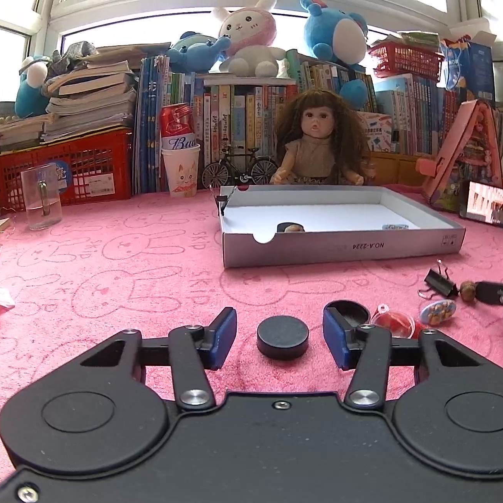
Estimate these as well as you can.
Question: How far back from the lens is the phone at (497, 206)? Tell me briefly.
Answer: Somewhere near 46.1 centimeters.

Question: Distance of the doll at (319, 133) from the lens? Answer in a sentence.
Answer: It's 53.5 centimeters away.

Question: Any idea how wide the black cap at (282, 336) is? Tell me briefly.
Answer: roughly 3.2 centimeters

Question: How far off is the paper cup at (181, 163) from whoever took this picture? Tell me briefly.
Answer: Estimated at 50.9 centimeters.

